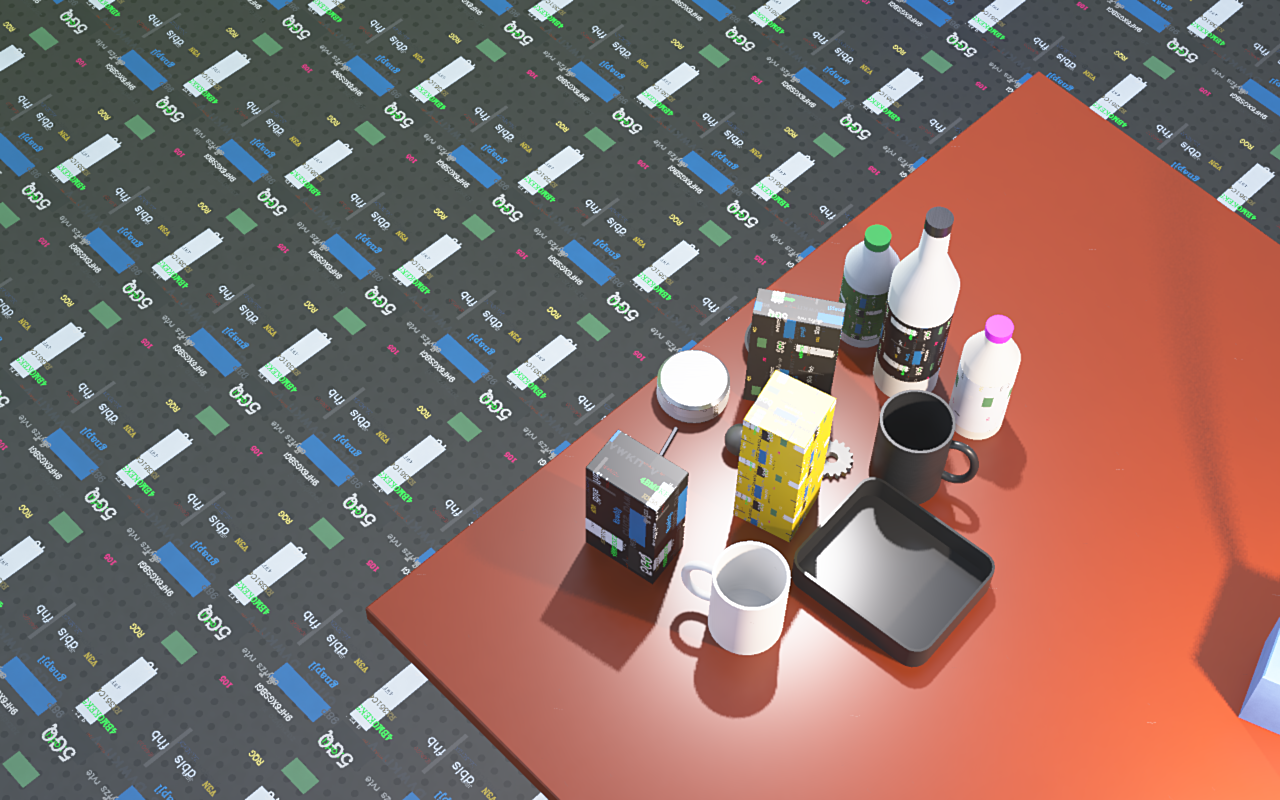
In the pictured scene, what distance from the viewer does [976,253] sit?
8.734 ft

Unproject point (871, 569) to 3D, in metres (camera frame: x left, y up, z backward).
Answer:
(-0.258, -0.189, -2.413)

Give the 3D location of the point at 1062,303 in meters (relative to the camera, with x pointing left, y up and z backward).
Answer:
(-0.513, 0.117, -2.623)

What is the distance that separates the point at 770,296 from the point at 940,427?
0.804 feet

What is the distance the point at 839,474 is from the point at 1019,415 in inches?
9.22

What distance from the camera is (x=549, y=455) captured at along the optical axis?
11.001ft

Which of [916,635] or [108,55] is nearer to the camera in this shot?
[916,635]

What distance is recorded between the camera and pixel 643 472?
2.291 m

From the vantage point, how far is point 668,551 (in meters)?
2.385

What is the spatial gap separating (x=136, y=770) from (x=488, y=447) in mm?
722

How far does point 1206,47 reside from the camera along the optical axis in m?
3.848

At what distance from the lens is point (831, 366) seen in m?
2.444

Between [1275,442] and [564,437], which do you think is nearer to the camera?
[1275,442]

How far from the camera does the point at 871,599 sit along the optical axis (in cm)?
239.2

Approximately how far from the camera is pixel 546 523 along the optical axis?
8.005 ft

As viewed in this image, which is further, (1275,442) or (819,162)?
(819,162)

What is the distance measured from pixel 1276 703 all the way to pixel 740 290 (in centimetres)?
144.9
